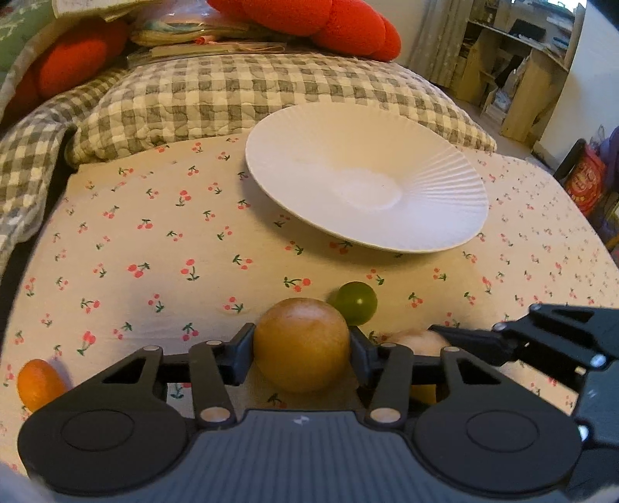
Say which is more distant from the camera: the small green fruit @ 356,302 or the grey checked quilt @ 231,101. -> grey checked quilt
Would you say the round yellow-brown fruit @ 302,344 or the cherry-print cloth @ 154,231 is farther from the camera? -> cherry-print cloth
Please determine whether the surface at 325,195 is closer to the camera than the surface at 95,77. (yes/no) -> yes
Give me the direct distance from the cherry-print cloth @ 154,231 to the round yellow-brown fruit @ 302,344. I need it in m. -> 0.159
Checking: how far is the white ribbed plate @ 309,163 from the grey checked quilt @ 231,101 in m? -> 0.124
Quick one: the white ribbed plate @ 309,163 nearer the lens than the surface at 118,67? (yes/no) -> yes
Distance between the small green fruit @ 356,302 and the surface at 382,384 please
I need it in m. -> 0.093
